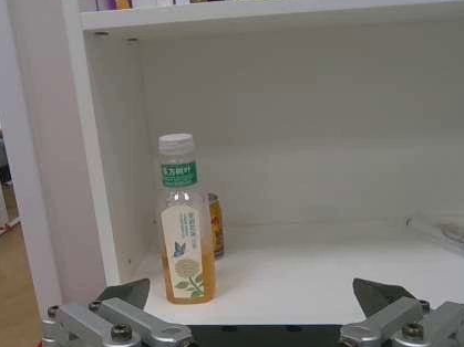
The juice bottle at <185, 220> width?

5.7 cm

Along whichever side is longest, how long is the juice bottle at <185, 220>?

20.4 cm

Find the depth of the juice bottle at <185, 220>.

49.9 cm

